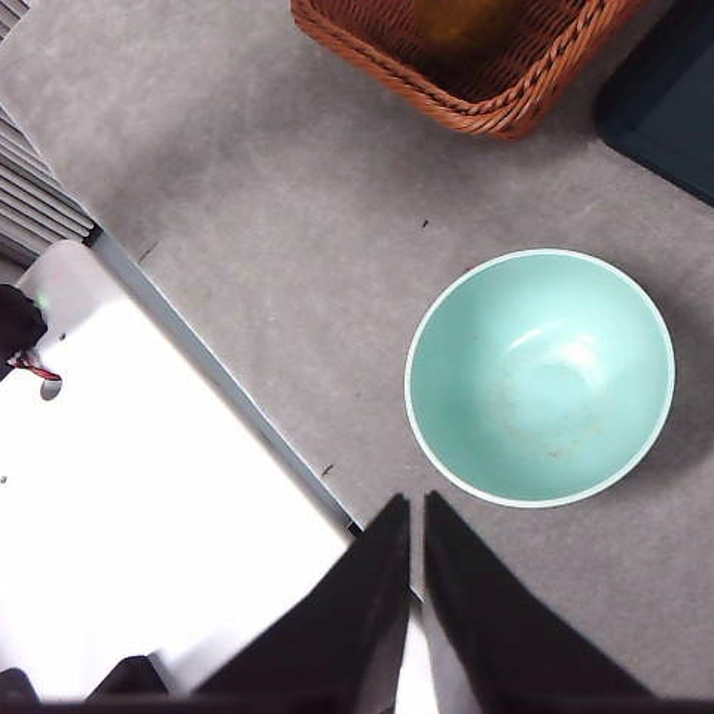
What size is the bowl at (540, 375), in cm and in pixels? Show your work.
Actual size ~ 11.7 cm
Opposite edges: (405, 378), (676, 378)
Size in pixels = 676 - 405 = 271 px
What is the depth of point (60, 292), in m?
0.499
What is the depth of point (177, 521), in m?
0.404
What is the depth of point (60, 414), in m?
0.463
